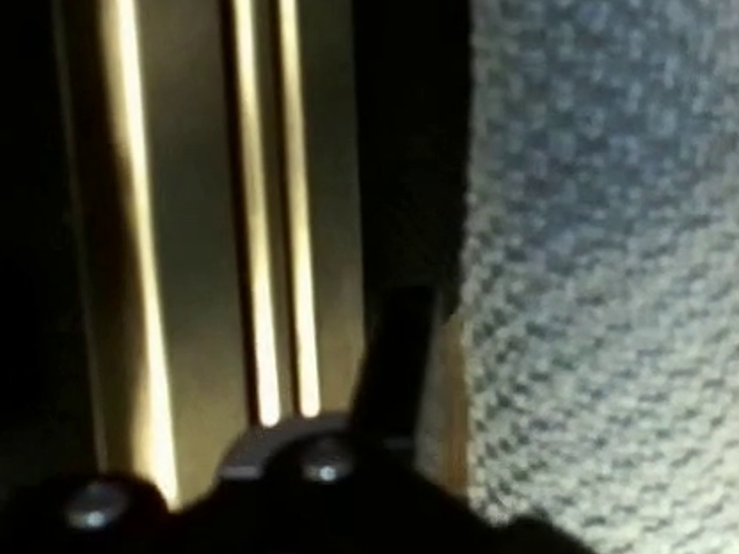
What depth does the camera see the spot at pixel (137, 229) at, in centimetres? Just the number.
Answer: 15.9
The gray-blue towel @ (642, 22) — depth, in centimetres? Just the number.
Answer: 14.3
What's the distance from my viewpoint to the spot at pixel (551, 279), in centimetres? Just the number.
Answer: 15.4
